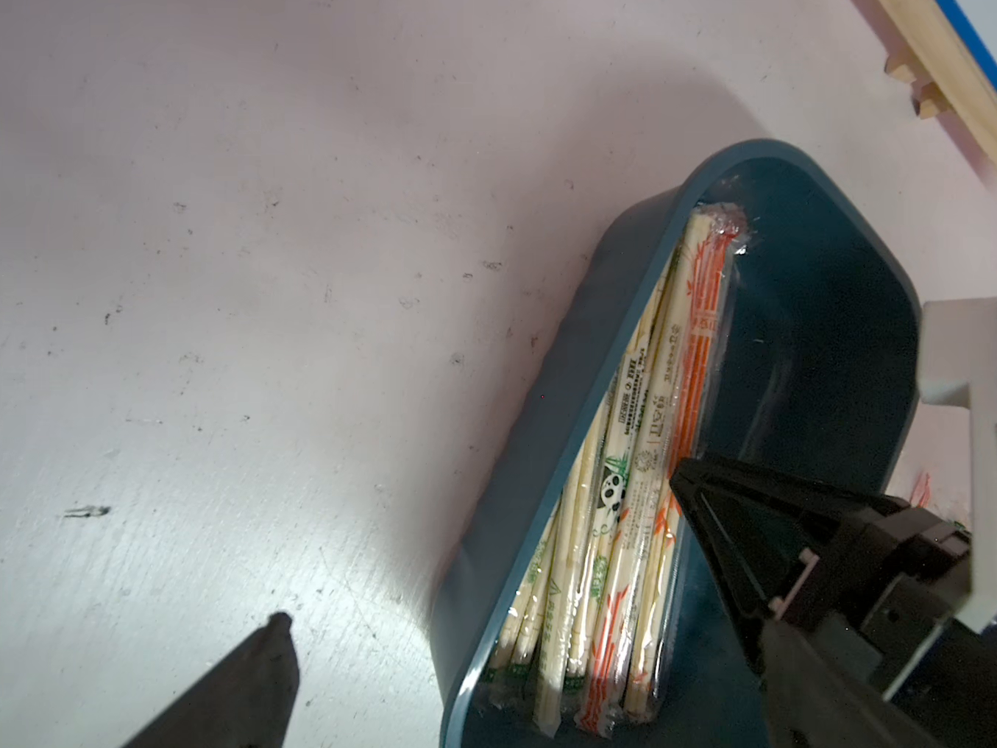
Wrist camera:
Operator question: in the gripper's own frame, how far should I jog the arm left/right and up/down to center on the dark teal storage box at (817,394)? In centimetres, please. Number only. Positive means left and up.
[-15.3, -3.4]
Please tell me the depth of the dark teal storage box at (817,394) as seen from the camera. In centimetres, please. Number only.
25.5
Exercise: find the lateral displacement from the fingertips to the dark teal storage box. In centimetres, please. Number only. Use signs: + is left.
-15.3
